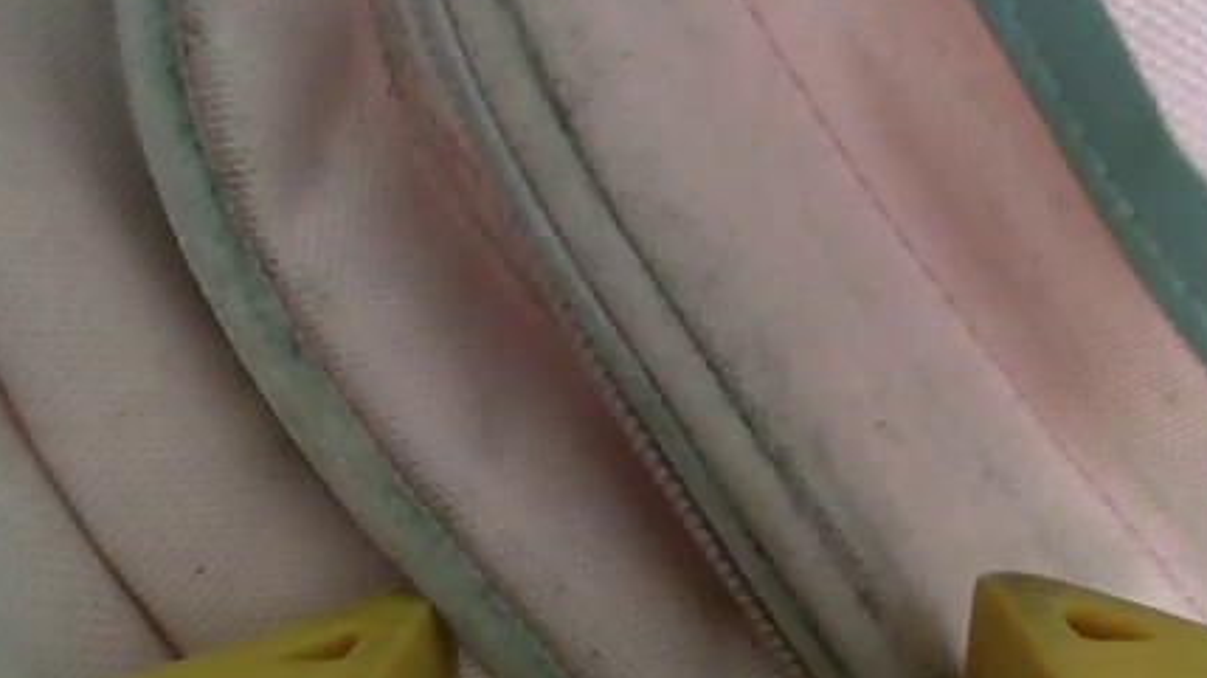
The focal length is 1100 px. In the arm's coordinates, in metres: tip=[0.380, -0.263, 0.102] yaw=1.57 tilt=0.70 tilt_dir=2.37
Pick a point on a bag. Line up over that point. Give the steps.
Bag: at (685, 111)
Spot straight below the gripper: (704, 629)
Gap right in the picture ≈ -0.005 m
Gap up in the picture ≈ 0.043 m
Picture right, in the arm's axes = (cos(yaw), sin(yaw)) = (cos(1.57), sin(1.57)) = (0.001, 1.000)
Picture up, in the arm's axes = (-sin(yaw), cos(yaw)) = (-1.000, 0.001)
Move = gap right * picture right + gap up * picture up = -0.005 * (0.001, 1.000) + 0.043 * (-1.000, 0.001) = (-0.043, -0.005) m
Target = tip + move = (0.380, -0.263) + (-0.043, -0.005) = (0.337, -0.268) m
Length of the move = sqrt((-0.043)^2 + (-0.005)^2) = 0.043 m
Lined up before the move (within 0.02 m)? 0.043 >= 0.02, so no
